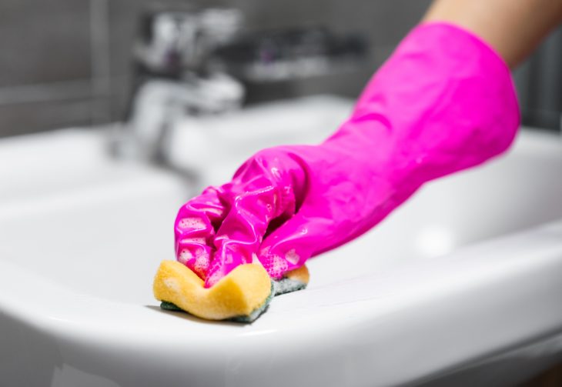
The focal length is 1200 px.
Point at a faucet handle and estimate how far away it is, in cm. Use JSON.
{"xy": [183, 38], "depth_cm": 113.4}
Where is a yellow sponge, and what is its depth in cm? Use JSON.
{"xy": [218, 296], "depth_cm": 66.8}
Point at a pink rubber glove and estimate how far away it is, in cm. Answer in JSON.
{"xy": [359, 159], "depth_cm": 79.3}
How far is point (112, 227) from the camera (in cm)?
103.6
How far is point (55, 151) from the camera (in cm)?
112.3
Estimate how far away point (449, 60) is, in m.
0.87
